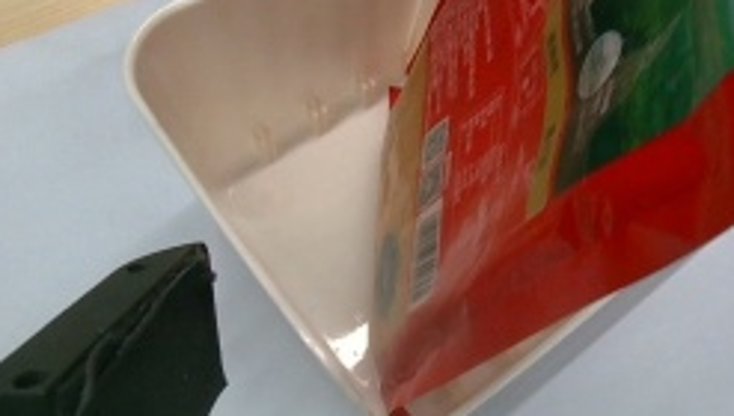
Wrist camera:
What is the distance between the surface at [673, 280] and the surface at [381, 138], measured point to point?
14.2 cm
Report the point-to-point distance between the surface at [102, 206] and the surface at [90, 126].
3.9 cm
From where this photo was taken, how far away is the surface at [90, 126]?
28.4 cm
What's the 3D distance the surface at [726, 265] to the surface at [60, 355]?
28.2 cm
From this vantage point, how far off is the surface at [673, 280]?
26.8 cm
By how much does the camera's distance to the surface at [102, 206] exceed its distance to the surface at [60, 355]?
20.0 cm
